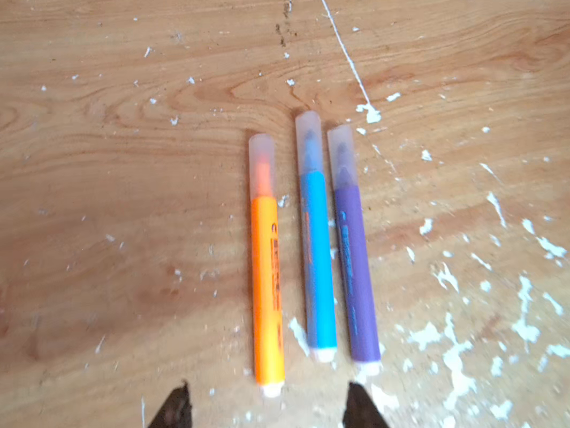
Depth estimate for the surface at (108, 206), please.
about 200 mm
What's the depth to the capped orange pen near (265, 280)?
about 199 mm
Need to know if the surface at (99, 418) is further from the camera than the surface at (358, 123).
no
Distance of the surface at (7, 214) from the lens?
about 190 mm
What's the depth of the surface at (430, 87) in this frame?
about 256 mm
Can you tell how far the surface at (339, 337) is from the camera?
about 213 mm
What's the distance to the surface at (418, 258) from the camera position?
about 231 mm
